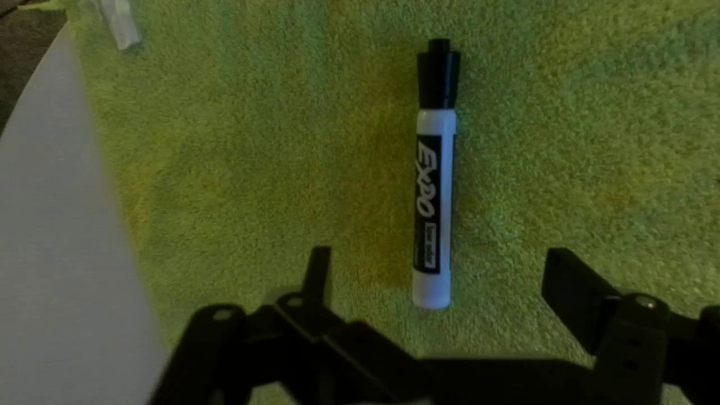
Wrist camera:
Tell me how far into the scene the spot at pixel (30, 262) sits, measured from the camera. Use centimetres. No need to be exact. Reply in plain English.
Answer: Its depth is about 33 cm.
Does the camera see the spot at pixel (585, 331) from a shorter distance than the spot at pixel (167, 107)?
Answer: Yes
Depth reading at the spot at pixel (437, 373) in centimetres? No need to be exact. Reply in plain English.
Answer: The depth is 8 cm.
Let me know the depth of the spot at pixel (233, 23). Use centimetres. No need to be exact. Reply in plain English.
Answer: Roughly 21 cm.
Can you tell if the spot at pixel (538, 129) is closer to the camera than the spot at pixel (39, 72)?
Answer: Yes
